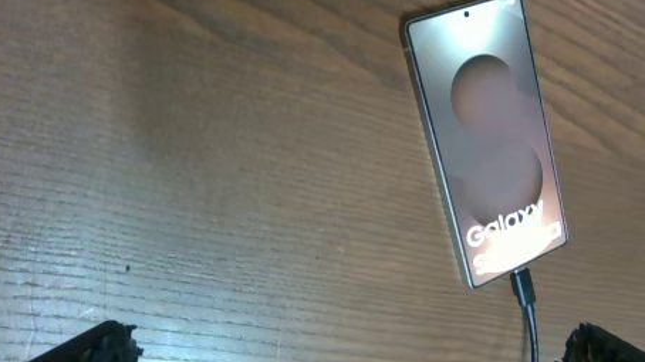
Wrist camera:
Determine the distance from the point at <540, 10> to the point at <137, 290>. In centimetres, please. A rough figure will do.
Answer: 27
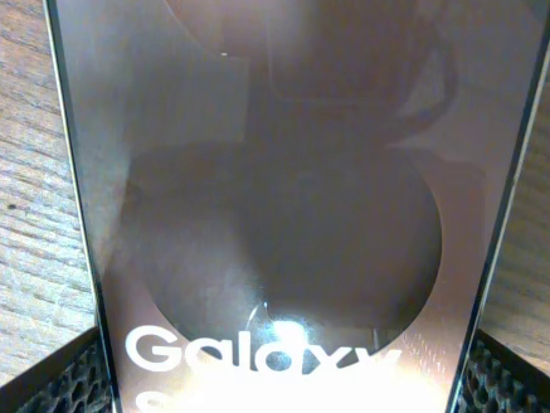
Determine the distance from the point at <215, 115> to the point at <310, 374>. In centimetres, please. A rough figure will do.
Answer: 6
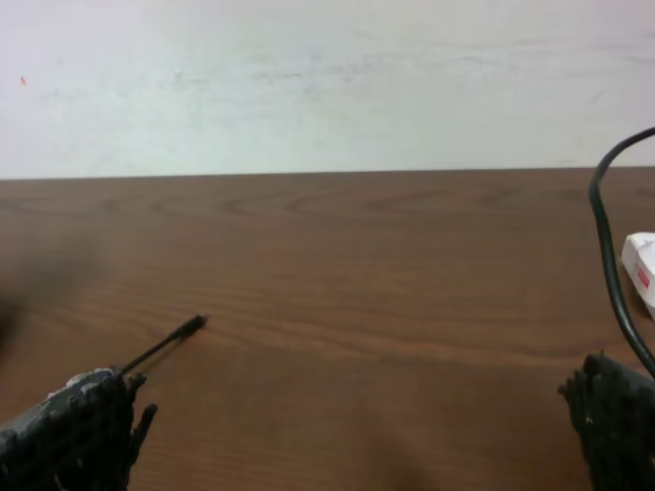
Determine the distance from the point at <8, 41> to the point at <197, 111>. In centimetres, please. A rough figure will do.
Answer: 29
